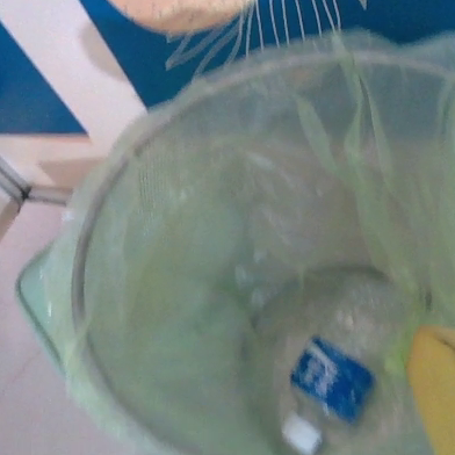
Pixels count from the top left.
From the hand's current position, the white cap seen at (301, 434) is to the right.
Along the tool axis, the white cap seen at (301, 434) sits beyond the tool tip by 187 mm.
